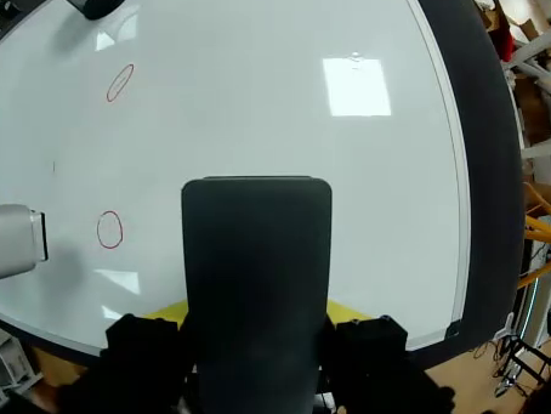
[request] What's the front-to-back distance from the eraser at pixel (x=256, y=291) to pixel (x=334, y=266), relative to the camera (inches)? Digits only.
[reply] 5.3
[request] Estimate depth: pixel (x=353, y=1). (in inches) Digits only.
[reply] 7.9
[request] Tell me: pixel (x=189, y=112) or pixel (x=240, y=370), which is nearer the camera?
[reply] pixel (x=240, y=370)
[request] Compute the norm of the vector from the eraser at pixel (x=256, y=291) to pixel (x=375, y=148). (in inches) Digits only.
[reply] 7.0
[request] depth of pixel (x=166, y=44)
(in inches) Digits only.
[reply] 8.1
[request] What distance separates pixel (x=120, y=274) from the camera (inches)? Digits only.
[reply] 8.7
